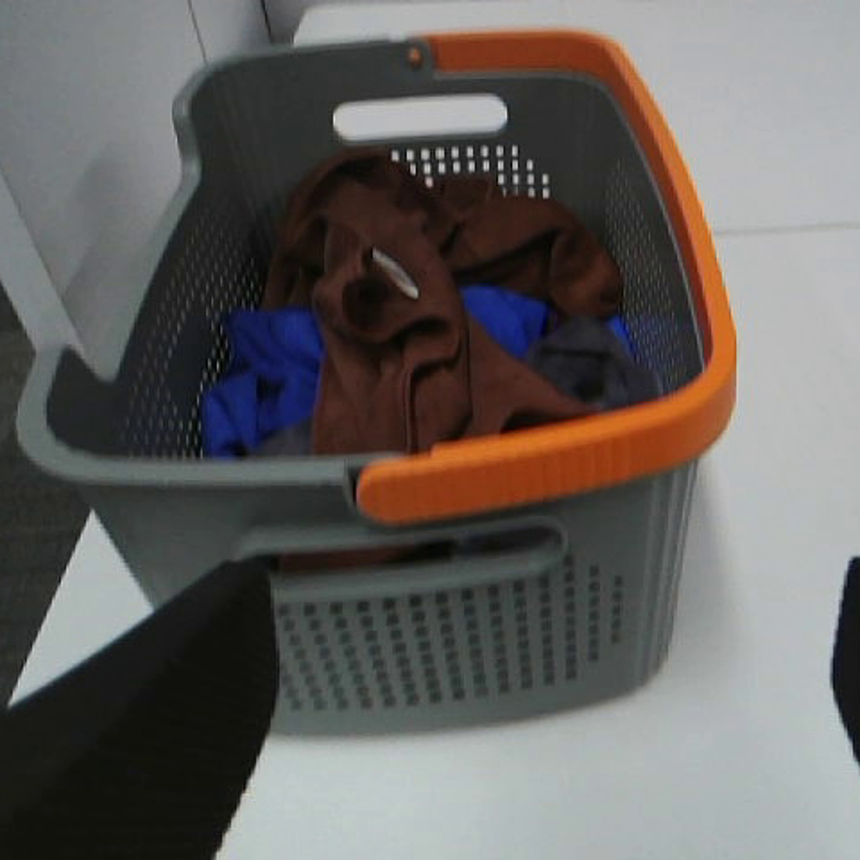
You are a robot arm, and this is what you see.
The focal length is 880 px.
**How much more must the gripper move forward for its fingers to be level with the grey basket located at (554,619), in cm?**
Around 21.3 cm forward.

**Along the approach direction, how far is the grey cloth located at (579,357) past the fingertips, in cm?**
Roughly 38.8 cm ahead of the tips.

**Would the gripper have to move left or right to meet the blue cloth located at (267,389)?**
Confirmed: left.

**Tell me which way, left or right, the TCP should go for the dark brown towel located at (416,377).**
Looks like left.

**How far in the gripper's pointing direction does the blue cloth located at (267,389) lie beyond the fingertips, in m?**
Looks like 0.359 m.

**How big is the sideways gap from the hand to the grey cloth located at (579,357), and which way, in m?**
Probably 0.021 m to the right.

